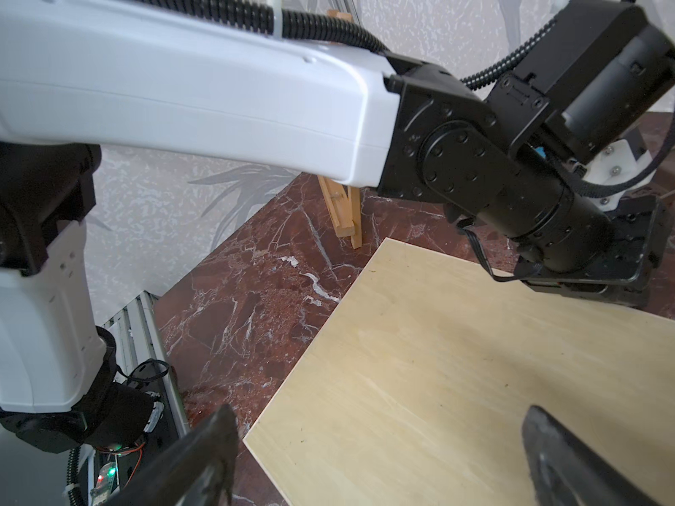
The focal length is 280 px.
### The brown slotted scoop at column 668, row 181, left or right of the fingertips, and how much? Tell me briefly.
32.0 cm to the right or so.

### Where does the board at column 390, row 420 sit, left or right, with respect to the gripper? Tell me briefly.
Right, as far as I can tell.

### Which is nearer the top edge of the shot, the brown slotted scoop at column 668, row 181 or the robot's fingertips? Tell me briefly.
The brown slotted scoop at column 668, row 181 is nearer the top of the shot than the robot's fingertips.

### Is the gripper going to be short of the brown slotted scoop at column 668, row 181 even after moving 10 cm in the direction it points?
Yes

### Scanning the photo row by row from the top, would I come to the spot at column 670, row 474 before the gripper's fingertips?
No.

